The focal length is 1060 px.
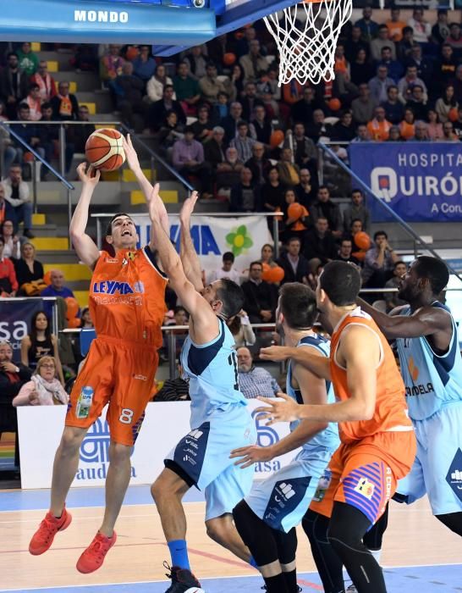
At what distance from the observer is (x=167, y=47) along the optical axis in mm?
7250

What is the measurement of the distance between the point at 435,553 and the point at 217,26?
13.0 ft

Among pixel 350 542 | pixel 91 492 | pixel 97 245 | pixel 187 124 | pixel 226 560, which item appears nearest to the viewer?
pixel 350 542

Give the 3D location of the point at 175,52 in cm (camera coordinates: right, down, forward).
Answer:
(-38, -166, 719)

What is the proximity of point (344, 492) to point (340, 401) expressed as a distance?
440 millimetres

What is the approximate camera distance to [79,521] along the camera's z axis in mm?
9188

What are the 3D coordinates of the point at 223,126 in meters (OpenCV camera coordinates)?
(-0.12, -2.72, 16.94)

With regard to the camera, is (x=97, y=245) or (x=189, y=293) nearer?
(x=189, y=293)

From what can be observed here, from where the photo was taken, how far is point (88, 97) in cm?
1766

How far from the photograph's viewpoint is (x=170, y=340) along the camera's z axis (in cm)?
1308

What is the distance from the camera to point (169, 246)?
19.9ft

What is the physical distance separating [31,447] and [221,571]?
190 inches

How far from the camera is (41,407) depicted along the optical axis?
11.4 metres

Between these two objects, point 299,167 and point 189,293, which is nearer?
point 189,293

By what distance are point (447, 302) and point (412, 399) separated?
27.9 feet

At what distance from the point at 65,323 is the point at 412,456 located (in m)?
8.82

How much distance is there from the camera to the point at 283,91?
18.1 meters

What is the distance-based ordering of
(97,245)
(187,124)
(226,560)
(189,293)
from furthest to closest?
(187,124)
(97,245)
(226,560)
(189,293)

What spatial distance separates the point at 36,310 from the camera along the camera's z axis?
12805 millimetres

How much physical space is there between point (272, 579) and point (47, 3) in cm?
351

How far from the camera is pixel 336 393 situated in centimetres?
486

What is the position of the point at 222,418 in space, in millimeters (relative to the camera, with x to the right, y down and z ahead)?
(-45, 685, 5957)
